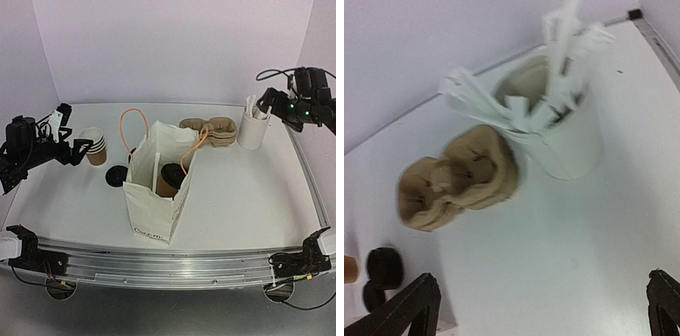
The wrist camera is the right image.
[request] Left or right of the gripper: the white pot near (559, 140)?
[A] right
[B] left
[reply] [A] right
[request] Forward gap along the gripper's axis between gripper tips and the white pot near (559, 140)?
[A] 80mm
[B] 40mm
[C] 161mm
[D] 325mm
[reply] [C] 161mm
